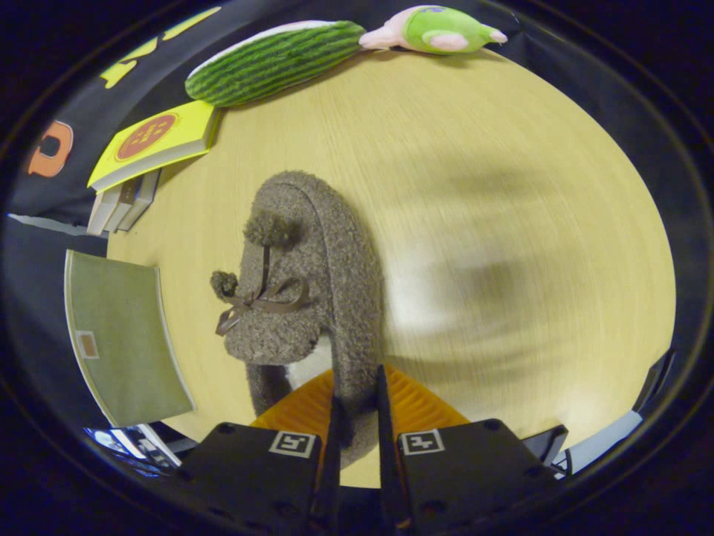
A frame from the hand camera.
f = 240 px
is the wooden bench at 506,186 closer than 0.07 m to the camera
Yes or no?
No
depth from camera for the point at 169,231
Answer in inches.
12.0 in
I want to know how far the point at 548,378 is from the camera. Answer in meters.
0.123 m
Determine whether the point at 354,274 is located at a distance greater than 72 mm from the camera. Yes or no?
Yes
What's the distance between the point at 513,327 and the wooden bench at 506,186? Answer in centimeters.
12.7 cm
